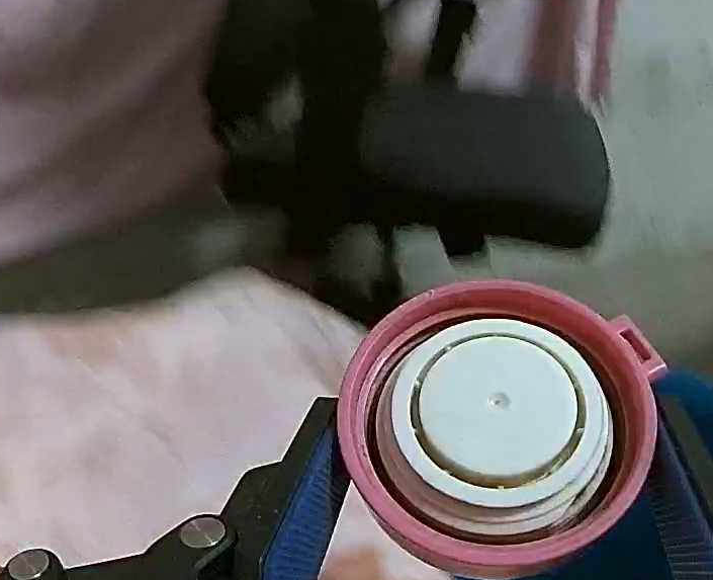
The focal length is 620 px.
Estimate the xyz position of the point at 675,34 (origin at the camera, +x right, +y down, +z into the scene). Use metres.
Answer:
(0.723, -0.599, 1.220)

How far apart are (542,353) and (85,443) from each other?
22.3cm

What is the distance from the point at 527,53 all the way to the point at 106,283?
2.958 feet

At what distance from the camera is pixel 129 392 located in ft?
0.911

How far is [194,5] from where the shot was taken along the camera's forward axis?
86.4cm

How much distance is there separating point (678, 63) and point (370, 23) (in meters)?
1.144

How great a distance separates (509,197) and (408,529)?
1.564 ft

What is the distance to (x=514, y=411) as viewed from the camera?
4.11 inches

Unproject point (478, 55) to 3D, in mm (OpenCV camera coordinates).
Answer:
(215, -434, 1074)

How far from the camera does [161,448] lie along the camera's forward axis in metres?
0.256

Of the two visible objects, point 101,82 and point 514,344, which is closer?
point 514,344

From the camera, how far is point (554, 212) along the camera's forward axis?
1.766ft

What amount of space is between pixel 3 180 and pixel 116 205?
8.04 inches

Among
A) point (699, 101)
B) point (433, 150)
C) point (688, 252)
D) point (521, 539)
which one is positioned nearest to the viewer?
point (521, 539)

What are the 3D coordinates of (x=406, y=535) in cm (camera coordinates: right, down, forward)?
(0.7, 4.0, 9.6)

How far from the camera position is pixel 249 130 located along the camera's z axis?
0.843m

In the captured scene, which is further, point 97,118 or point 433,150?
point 97,118

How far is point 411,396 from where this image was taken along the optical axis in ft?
0.359

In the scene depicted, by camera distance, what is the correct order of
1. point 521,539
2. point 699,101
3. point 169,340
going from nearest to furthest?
point 521,539 < point 169,340 < point 699,101

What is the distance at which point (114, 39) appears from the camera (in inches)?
33.45

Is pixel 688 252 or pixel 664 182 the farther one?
pixel 688 252

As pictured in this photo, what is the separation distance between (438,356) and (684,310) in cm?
143.5

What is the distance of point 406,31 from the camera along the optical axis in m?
1.003
